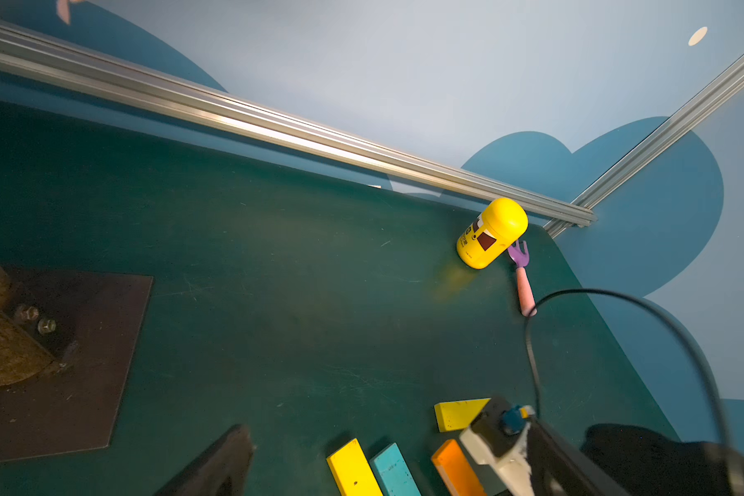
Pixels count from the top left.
distance from fingertips to the dark base plate at (82, 364): 0.269 m
